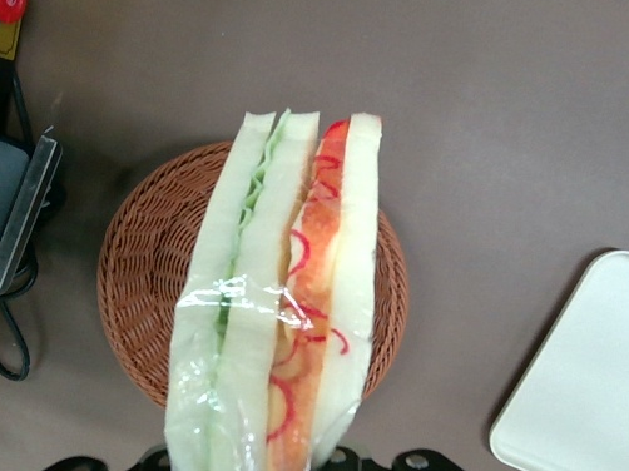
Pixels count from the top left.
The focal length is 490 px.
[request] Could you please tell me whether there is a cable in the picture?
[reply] Yes, there is a dark cable at the left side.
[request] The basket located at (139, 282): less than 110 centimetres from camera?
[reply] yes
[request] At what distance from the camera does point (297, 296) appear? Round it. Say it as you would aloud.
[reply] eleven centimetres
[request] Which is the more faraway one, point (347, 254) or point (99, 153)?
[reply] point (99, 153)
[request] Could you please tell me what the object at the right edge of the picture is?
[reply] It is a flat white object with rounded corners, like a tray or board.
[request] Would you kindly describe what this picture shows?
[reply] A wrapped sandwich is in front of a round woven basket on a grey-brown surface, with a white flat object to the right and a dark cable to the left.
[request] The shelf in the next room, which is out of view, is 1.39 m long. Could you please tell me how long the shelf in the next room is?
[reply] 1.39 m
[request] checking depth order, point (444, 341) or the sandwich located at (277, 328) nearer the camera?
[reply] the sandwich located at (277, 328)
